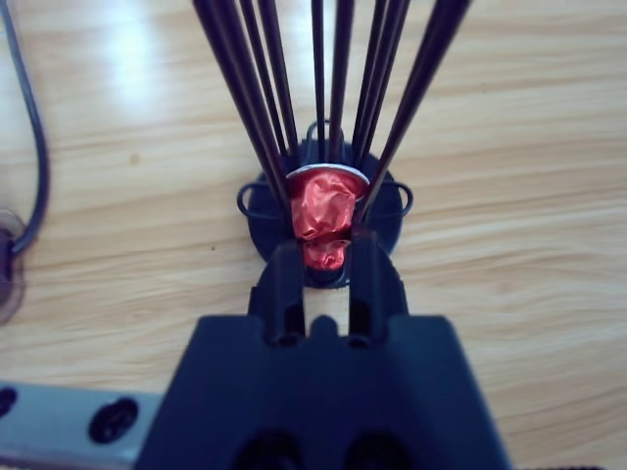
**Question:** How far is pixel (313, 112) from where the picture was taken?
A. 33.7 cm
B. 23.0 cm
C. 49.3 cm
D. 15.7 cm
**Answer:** B

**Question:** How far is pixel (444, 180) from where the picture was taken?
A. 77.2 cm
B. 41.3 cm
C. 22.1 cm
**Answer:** C

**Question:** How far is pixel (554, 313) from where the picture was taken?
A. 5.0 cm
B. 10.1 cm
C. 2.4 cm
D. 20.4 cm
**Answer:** D

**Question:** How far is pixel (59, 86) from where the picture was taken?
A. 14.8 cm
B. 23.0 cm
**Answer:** B

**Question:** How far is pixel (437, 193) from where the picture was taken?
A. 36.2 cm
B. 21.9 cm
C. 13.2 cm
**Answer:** B

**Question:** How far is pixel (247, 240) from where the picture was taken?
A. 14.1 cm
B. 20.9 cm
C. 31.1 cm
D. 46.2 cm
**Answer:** B

